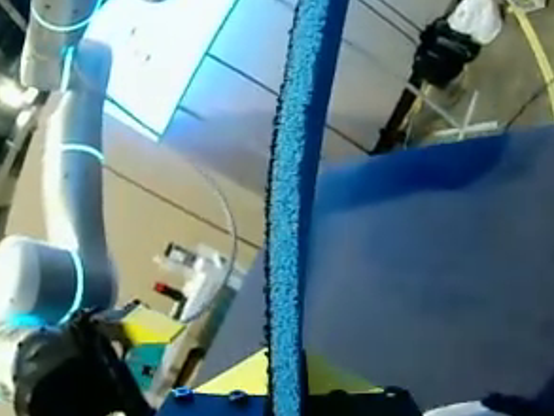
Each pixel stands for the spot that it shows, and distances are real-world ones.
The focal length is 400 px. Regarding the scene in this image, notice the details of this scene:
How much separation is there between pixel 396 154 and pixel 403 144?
5.615ft

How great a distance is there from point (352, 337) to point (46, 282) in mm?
389

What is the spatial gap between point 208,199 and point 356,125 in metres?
0.961

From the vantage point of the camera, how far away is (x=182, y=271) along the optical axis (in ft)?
6.771

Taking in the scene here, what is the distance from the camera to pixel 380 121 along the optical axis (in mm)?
2334

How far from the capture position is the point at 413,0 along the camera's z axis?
222.2cm

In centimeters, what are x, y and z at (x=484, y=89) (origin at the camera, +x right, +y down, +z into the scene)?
(104.3, -59.2, 175.4)

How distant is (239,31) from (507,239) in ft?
6.602

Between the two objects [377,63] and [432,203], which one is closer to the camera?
[432,203]

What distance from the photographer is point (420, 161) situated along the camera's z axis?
0.556 metres

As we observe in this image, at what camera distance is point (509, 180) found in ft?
1.218

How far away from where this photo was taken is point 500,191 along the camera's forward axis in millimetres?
379

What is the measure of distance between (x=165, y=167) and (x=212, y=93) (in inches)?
18.76

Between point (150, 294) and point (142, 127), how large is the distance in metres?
0.961

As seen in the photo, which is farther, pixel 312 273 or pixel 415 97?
pixel 415 97

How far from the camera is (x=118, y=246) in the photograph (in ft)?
7.007

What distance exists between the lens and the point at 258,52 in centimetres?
208.0

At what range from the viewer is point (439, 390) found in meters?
0.324

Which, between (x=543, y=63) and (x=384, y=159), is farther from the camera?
(x=543, y=63)

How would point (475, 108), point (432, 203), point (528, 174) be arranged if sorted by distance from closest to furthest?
point (528, 174) → point (432, 203) → point (475, 108)

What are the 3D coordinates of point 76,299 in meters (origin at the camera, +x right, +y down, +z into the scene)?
(-0.248, 0.114, 0.443)

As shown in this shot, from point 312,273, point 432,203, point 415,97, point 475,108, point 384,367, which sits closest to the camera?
point 384,367

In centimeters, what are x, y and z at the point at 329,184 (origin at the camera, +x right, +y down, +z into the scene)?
(11.1, -4.9, 83.5)
